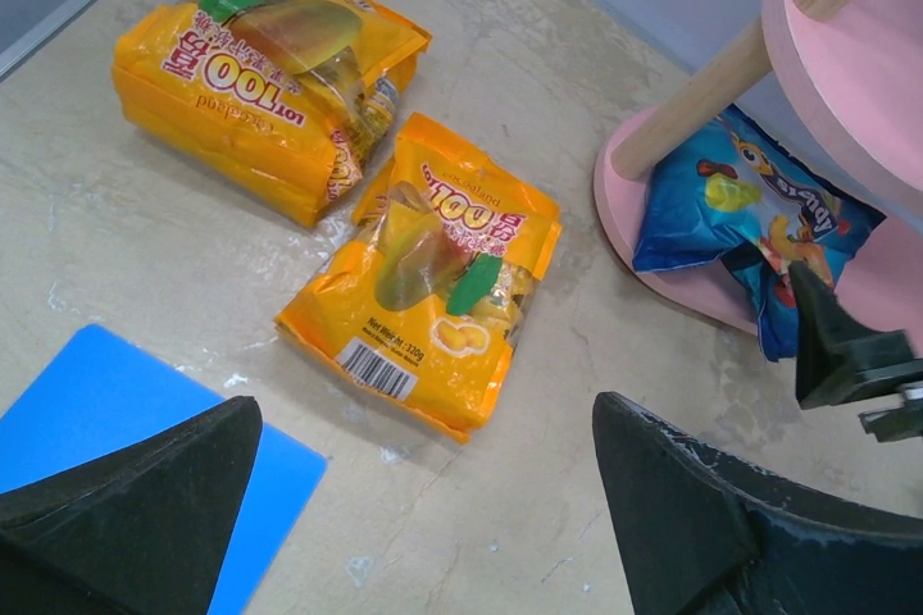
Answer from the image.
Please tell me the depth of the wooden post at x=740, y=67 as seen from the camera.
321mm

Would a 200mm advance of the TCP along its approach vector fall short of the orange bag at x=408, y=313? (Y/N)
N

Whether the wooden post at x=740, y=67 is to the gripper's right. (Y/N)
Y

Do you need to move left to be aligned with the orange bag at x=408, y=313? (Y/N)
Y

